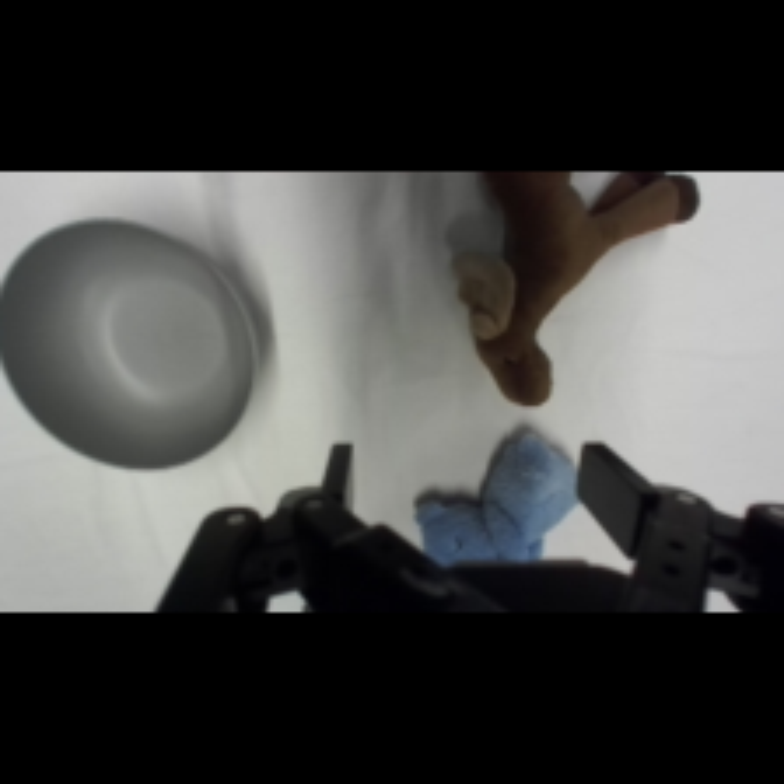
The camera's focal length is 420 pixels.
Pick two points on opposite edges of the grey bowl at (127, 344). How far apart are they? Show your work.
True size ≈ 17.6 cm
Opposite edges: (127, 225), (127, 467)
Apparent size = 467 - 225 = 242 px
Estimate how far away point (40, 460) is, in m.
0.377
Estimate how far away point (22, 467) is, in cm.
37.9
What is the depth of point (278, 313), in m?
0.341
